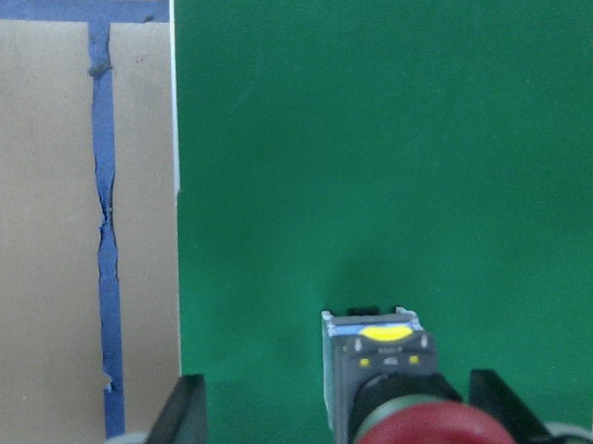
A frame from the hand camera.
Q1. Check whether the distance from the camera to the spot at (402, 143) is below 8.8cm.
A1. no

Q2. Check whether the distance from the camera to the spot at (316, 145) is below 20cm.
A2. yes

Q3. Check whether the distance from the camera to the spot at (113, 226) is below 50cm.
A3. yes

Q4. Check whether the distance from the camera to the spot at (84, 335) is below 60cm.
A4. yes

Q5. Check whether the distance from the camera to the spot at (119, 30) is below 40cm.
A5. yes

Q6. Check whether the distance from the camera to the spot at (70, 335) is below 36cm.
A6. yes

